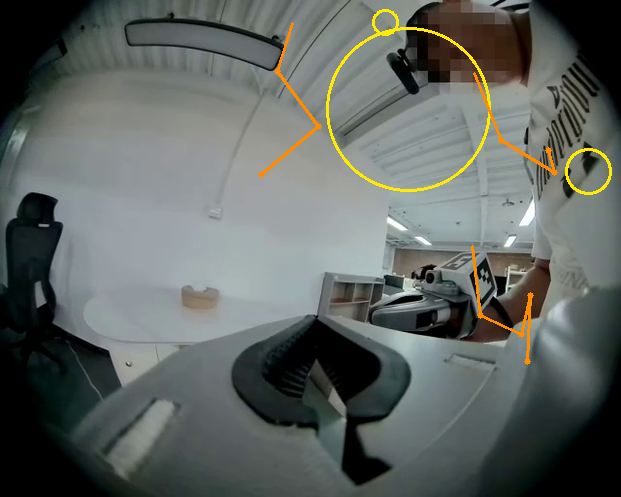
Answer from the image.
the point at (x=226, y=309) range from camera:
0.8 m
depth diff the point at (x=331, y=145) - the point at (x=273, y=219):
0.3 m
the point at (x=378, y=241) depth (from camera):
1.9 m
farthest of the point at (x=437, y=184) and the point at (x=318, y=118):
the point at (x=437, y=184)
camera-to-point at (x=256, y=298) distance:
1.1 m
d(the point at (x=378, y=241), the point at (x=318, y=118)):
1.7 m
